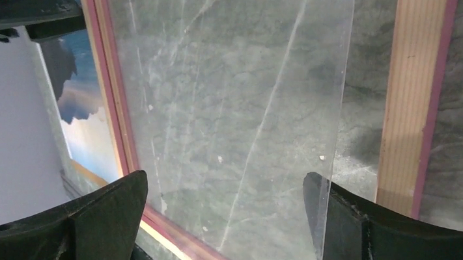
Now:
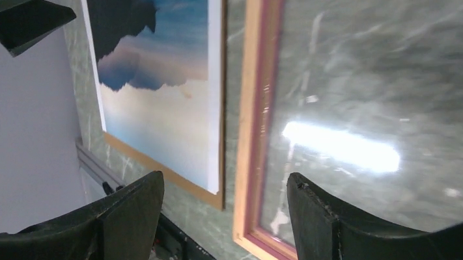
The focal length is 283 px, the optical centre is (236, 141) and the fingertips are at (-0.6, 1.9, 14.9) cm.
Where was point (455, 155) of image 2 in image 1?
[212, 131]
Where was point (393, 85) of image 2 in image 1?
[177, 88]
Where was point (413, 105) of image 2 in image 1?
[187, 100]
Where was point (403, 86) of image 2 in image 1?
[180, 88]
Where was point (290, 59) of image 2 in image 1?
[135, 80]
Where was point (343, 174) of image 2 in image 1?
[177, 160]
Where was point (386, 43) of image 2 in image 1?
[166, 60]
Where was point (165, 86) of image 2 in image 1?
[90, 115]
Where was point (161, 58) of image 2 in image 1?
[84, 94]
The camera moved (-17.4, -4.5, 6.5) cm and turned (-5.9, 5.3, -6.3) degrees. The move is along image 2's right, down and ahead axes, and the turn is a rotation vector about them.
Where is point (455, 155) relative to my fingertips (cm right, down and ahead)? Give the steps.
In image 1: (212, 131)
Lens distortion: small
Corrected for the turn = (212, 131) rotated by (5.9, -5.3, 6.3) degrees = (188, 97)
Disparity in x = 188 - 455 = -267 px
Pixels from centre = 188 - 236 = -48 px
Depth = (focal length * move right - pixels from centre * move ahead) / disparity = (283 * (-17.4) - (-48) * 6.5) / (-267) = (-4924.2 - (-312)) / (-267) = -4612.2 / (-267) = 17.3 cm
Right of the camera: about 13.6 cm
Down from the camera: about 0.9 cm
From the fingertips = (right, down, depth) - fingertips = (13.6, 0.9, 17.3) - (-0.6, 1.9, 14.9) = (14.2, -1.0, 2.4) cm
Between the fingers? no
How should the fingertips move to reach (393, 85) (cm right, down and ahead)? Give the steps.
In image 1: (177, 88)
Lens distortion: small
Corrected for the turn = (177, 88) rotated by (5.9, -5.3, 6.3) degrees = (155, 47)
Disparity in x = 155 - 393 = -238 px
Pixels from centre = 155 - 236 = -81 px
Depth = (focal length * move right - pixels from centre * move ahead) / disparity = (283 * (-17.4) - (-81) * 6.5) / (-238) = (-4924.2 - (-526.5)) / (-238) = -4397.7 / (-238) = 18.5 cm
Right of the camera = (x - centre x) * depth / focal length = (393 - 236) * 18.5 / 283 = 10.3 cm
Down from the camera = (y - centre y) * depth / focal length = (85 - 141) * 18.5 / 283 = -3.7 cm
From the fingertips = (right, down, depth) - fingertips = (10.3, -3.7, 18.5) - (-0.6, 1.9, 14.9) = (10.9, -5.6, 3.6) cm
Between the fingers? no
